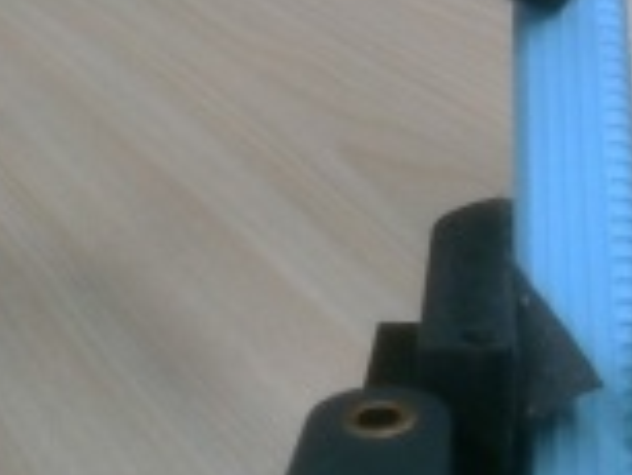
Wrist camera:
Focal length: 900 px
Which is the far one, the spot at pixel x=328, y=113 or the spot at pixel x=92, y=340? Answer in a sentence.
Of the spot at pixel x=328, y=113 and the spot at pixel x=92, y=340, the one with the larger depth is the spot at pixel x=328, y=113.
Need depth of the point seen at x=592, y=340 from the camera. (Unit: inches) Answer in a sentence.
Judging by eye, the point seen at x=592, y=340 is 3.0 in from the camera.
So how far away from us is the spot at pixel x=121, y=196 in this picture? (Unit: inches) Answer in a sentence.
The spot at pixel x=121, y=196 is at a depth of 11.8 in.
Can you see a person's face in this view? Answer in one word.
No
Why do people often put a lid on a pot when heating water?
A lid keeps the heat and steam in, so the water boils faster.
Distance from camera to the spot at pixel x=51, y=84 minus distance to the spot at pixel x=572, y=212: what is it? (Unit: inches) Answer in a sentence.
The depth offset of the spot at pixel x=51, y=84 relative to the spot at pixel x=572, y=212 is 11.0 in.
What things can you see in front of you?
I can see a light wood-grain surface, a bright blue ribbed object, and some black parts, one with a brass-coloured ring.
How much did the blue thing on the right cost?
I can't tell its price from a photo.
